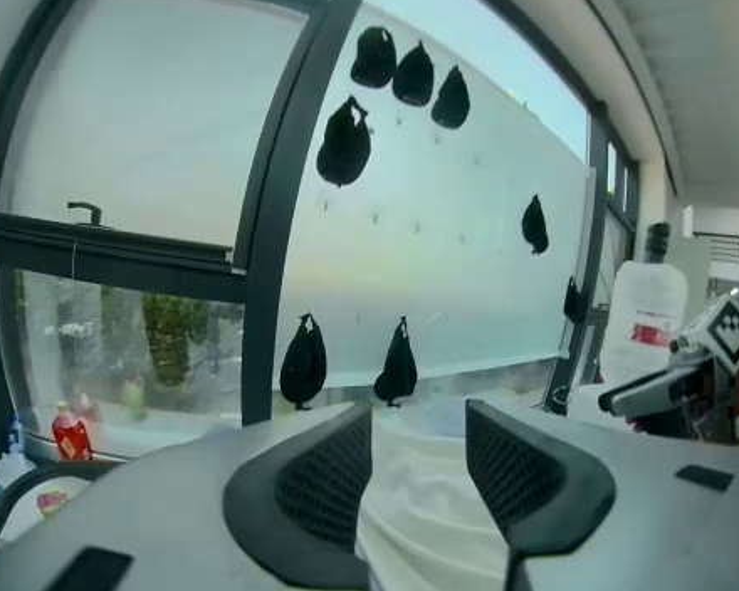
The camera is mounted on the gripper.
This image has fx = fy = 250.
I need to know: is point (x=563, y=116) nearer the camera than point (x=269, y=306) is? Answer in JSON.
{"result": false}
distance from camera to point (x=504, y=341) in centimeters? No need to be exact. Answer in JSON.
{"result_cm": 106}
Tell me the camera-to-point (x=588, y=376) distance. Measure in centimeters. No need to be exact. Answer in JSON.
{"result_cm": 169}
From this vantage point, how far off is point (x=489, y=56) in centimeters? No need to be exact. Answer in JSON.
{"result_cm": 74}
